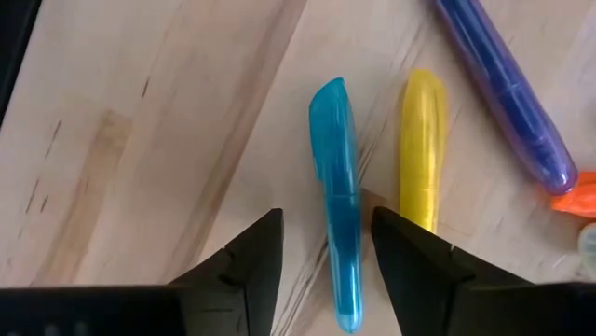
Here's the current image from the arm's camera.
If the blue marker at pixel (330, 116) and the yellow marker at pixel (425, 102) swapped places, would the blue marker at pixel (330, 116) end up farther left in the picture?
no
If the robot turns its camera a little to the left, does the yellow marker at pixel (425, 102) move toward the middle of the view?
no
